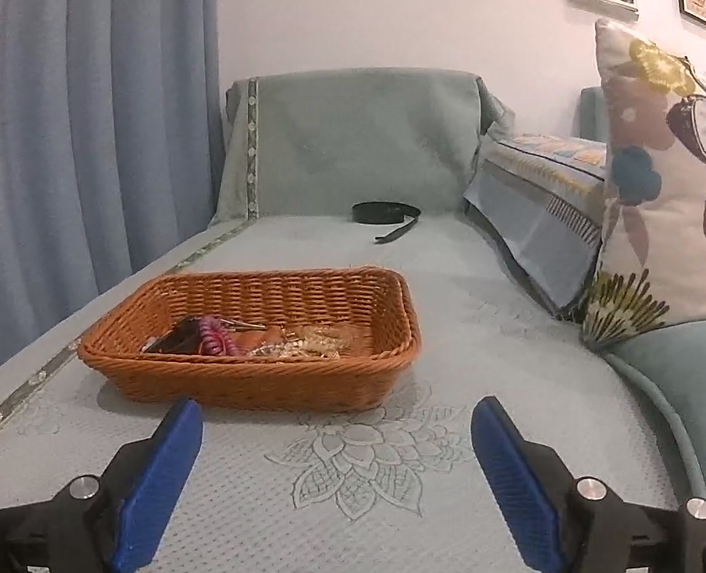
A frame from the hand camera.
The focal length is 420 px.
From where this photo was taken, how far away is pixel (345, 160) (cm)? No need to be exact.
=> 119 cm.
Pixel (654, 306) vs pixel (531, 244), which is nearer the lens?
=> Pixel (654, 306).
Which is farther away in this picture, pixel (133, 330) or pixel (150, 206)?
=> Pixel (150, 206).
